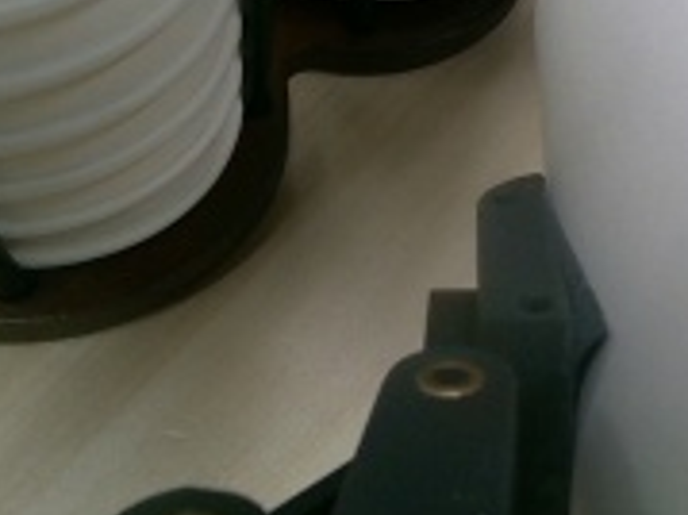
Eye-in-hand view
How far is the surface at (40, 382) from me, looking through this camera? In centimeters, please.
18.3
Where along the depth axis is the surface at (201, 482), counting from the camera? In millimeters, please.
174
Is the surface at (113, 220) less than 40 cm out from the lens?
yes
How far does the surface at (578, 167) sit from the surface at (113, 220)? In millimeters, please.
108
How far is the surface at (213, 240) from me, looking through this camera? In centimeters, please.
18.9
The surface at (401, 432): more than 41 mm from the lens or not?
yes
